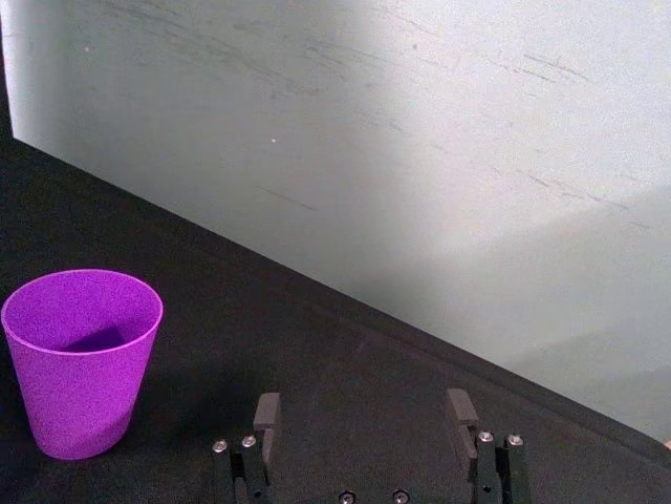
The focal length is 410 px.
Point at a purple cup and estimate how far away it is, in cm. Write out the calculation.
Location: (80, 326)
Edges: (70, 271), (117, 441)
Apparent span = √((117 - 70)² + (441 - 271)²) = 176 px
Real span ≈ 9.9 cm
Distance from the camera = focal length · real span / apparent span = 410 · 9.9 / 176 = 23.1 cm
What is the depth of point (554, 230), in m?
0.623
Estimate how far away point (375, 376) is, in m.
0.345
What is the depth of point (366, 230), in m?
0.722
